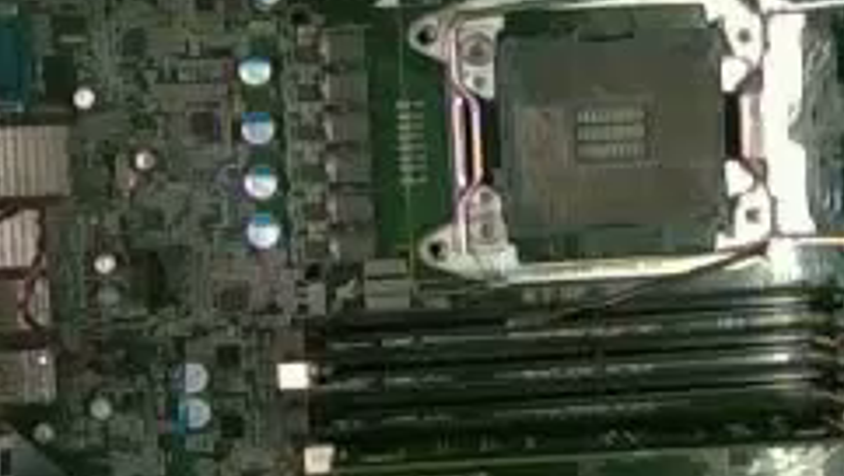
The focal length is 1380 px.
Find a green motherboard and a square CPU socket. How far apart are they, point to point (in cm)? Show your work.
Green motherboard: pixel (586, 201), depth ≈ 36.0 cm
Square CPU socket: pixel (611, 96), depth ≈ 36.0 cm
Difference across the image ≈ 2.8 cm
Depth difference = 36.0 - 36.0 = 0.0 cm
Total distance = sqrt(difference across the image^2 + depth difference^2) = sqrt(2.8^2 + 0.0^2) = 2.8 cm
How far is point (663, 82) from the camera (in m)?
0.360
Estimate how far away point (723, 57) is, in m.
0.359
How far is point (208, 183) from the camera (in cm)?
35.9
